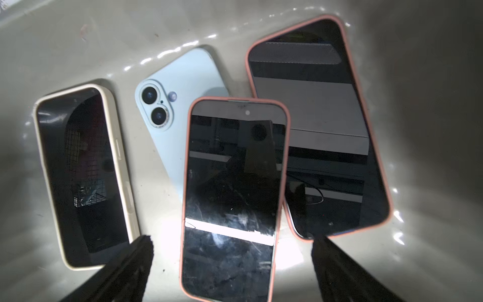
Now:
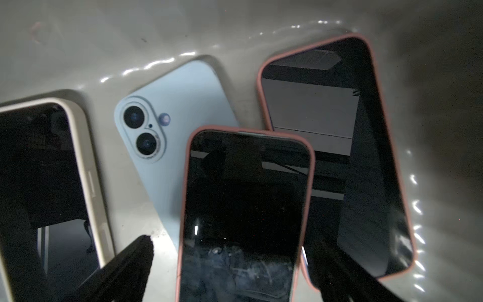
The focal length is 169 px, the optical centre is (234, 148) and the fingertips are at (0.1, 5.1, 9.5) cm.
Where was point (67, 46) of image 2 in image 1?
[103, 43]
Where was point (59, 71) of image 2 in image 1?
[95, 63]
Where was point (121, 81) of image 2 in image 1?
[139, 69]
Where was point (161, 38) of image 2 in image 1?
[169, 31]
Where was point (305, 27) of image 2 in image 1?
[285, 14]
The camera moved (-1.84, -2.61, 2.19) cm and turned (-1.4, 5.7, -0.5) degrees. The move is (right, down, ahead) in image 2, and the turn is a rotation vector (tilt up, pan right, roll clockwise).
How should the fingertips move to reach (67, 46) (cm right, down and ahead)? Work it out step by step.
In image 1: (103, 43)
Lens distortion: small, but non-square pixels can throw off triangulation
Depth ~ 8.9 cm
Right of the camera ~ -8.8 cm
Down from the camera ~ -5.0 cm
From the fingertips = (right, down, depth) - fingertips = (-8.8, -5.0, 8.9) - (0.1, 5.1, 9.5) = (-8.9, -10.1, -0.6) cm
If I closed now, would that point be between the fingertips? no
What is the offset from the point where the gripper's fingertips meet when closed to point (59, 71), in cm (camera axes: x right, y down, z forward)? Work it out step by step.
In image 1: (95, 63)
Lens distortion: small, but non-square pixels can throw off triangulation
Depth ~ 10.3 cm
Right of the camera ~ -10.7 cm
Down from the camera ~ -4.3 cm
From the fingertips = (right, down, depth) - fingertips = (-10.7, -4.3, 10.3) - (0.1, 5.1, 9.5) = (-10.8, -9.4, 0.8) cm
If I closed now, would that point be between the fingertips? no
